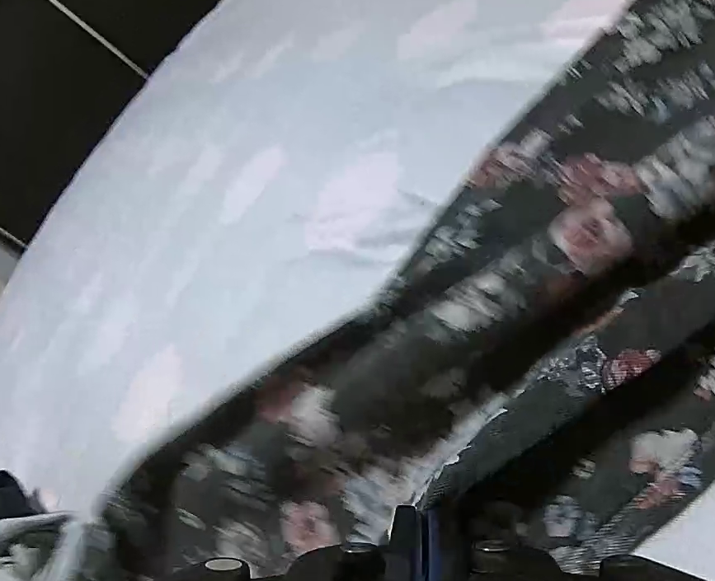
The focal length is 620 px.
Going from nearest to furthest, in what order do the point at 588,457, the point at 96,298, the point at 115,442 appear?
the point at 588,457 → the point at 115,442 → the point at 96,298

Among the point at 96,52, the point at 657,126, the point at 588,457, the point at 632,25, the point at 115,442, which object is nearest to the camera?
the point at 588,457

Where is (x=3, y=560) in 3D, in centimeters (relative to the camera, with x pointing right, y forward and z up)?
(-19.4, 26.5, -13.4)

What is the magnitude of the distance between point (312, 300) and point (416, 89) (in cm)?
16.1

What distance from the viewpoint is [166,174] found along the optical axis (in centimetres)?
68.9

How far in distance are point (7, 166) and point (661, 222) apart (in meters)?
2.36

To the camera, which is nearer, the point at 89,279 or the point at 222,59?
the point at 89,279

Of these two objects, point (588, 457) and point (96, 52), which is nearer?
point (588, 457)

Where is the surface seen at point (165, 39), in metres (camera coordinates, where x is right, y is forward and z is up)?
(-0.752, 2.162, 0.976)

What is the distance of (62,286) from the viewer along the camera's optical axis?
0.79 m

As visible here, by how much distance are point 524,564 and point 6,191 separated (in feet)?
7.90

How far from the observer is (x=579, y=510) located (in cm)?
15.9

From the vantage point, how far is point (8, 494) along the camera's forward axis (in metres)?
0.39

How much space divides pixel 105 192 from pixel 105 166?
0.17 metres

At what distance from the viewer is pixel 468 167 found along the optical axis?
0.30 metres

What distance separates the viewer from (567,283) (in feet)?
0.61

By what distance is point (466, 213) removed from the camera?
26.0 centimetres

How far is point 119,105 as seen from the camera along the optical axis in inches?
84.97

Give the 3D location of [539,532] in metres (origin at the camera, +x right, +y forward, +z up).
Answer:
(0.052, 0.162, -0.069)

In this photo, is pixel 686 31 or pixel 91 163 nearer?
pixel 686 31

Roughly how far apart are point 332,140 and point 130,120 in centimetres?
87.4

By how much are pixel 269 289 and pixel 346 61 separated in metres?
0.25

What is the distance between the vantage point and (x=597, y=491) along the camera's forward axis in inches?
6.25
